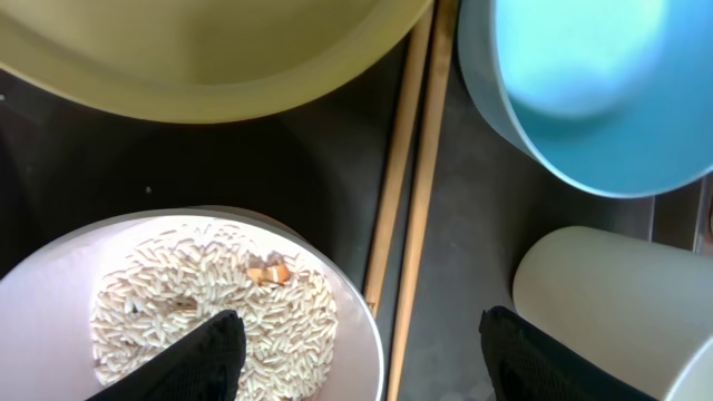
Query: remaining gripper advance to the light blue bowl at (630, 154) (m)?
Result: 0.061 metres
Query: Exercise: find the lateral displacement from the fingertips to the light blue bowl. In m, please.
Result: right by 0.105 metres
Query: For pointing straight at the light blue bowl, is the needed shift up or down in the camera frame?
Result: up
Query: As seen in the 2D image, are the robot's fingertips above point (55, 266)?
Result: no
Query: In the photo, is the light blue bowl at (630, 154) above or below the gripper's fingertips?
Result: above
